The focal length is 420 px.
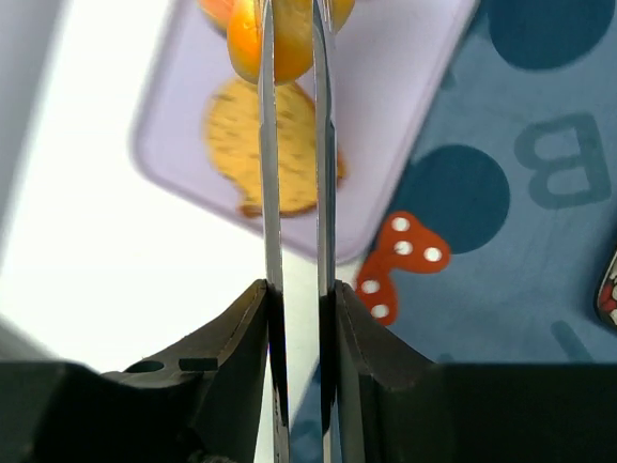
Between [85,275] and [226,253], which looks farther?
[85,275]

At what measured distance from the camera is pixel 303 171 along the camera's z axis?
0.287 metres

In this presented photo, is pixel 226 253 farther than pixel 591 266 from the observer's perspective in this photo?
Yes

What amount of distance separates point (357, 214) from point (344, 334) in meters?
0.205

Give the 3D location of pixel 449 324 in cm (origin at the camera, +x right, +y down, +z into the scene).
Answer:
(9.5, 6.2, 27.5)

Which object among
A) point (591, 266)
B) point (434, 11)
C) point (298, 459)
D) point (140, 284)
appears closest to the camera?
point (591, 266)

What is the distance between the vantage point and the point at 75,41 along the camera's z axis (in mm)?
390

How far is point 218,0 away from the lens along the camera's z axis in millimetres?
299

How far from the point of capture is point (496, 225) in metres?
0.265

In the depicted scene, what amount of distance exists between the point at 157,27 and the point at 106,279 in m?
0.223

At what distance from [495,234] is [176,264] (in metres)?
0.248

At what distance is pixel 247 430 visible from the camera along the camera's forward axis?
0.323 feet

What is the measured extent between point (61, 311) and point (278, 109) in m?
0.292

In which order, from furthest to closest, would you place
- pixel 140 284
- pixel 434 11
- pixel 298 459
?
1. pixel 140 284
2. pixel 298 459
3. pixel 434 11

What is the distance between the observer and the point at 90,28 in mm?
383

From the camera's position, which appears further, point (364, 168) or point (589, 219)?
point (364, 168)

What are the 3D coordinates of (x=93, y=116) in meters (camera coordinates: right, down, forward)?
(-0.193, -0.104, 0.383)

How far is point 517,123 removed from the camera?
10.24 inches

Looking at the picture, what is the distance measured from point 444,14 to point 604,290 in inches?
7.70

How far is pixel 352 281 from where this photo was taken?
29.9 cm

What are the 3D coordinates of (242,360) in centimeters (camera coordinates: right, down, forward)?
(-1.5, 2.9, 9.2)

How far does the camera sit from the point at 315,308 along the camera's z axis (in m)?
0.311

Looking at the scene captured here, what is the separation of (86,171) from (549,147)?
376mm
